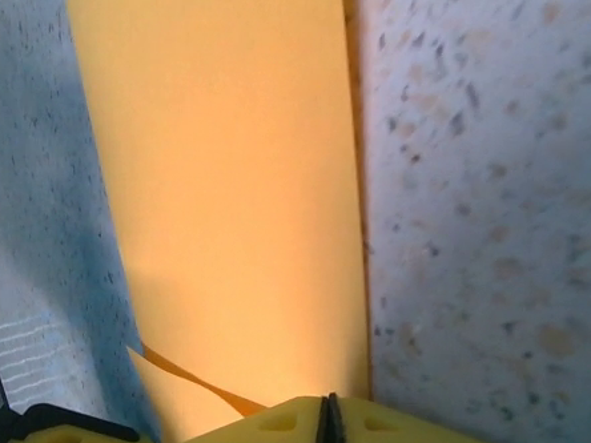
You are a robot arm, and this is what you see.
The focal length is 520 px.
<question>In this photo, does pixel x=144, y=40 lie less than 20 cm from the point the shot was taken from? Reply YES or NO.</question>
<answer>YES.</answer>
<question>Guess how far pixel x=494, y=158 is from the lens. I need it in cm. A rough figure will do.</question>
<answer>~6 cm.</answer>
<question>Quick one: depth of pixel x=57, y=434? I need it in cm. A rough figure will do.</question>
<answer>~18 cm.</answer>
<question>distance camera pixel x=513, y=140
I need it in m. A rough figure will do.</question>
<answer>~0.06 m.</answer>
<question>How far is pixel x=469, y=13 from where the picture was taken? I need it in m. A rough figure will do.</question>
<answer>~0.06 m.</answer>
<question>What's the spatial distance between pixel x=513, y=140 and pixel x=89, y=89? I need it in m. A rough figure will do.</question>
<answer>~0.13 m.</answer>
